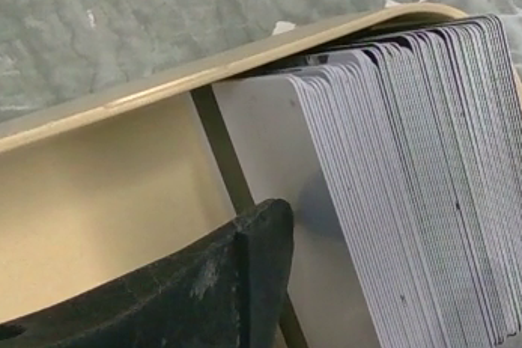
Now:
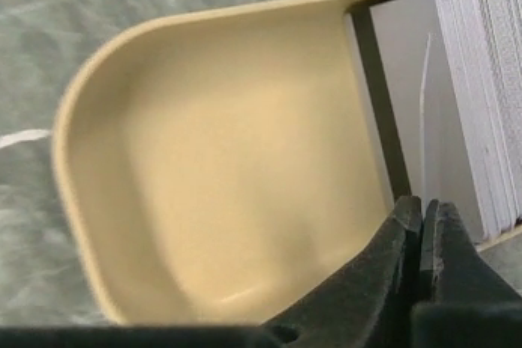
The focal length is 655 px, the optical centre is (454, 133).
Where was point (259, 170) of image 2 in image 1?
hidden
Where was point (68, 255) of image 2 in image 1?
out of view
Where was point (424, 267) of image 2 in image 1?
on the gripper
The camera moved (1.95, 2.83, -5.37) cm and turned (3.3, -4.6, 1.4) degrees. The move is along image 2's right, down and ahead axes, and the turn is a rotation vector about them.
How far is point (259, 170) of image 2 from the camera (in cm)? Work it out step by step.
In image 1: hidden, so can't triangulate
Depth by eye ≈ 23.3 cm
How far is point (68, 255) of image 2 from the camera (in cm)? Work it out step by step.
In image 1: out of view, so can't triangulate
Depth by eye ≈ 20.3 cm
